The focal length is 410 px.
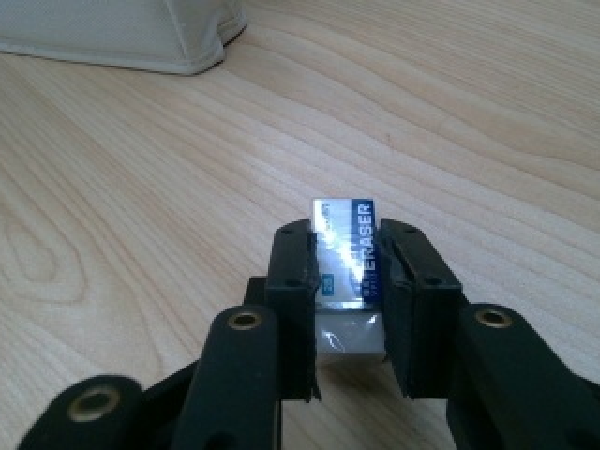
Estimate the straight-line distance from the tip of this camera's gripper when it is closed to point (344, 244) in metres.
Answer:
0.023

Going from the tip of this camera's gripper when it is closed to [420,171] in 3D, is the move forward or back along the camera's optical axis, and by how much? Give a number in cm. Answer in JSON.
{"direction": "forward", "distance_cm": 2.0}

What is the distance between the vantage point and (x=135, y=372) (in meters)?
0.108

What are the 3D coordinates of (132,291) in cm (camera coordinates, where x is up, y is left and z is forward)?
(-2.0, 4.9, 12.1)

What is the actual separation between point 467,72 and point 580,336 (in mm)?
102

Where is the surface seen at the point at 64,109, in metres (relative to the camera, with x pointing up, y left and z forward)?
(0.047, 0.095, 0.167)

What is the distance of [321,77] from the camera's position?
161 mm

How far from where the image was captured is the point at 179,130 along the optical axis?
6.05 inches

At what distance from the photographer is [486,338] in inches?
2.36

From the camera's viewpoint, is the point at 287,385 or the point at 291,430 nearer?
the point at 287,385

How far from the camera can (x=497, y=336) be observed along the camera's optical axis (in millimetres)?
60

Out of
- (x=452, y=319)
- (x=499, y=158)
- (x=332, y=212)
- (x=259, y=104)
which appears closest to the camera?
(x=452, y=319)

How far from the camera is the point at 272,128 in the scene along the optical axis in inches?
5.87

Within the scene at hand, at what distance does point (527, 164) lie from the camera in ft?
0.423

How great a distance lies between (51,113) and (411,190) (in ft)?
0.475

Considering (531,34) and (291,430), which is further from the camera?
(531,34)

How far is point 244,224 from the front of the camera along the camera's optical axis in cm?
12.9

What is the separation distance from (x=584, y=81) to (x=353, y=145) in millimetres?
89

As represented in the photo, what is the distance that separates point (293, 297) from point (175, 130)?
0.352ft

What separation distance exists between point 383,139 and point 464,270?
0.176 feet

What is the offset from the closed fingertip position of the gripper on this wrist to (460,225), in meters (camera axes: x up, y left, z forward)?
(0.006, -0.036, 0.008)

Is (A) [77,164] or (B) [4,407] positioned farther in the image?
(A) [77,164]

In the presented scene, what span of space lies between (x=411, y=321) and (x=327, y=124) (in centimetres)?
9.5

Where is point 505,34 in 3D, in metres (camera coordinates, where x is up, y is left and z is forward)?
(0.078, -0.084, 0.163)

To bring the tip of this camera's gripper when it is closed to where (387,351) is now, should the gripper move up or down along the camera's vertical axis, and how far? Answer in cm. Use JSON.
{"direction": "down", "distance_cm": 1.9}

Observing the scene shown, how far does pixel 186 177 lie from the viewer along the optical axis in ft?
0.464

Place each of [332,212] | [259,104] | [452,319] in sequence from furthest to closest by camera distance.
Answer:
[259,104], [332,212], [452,319]
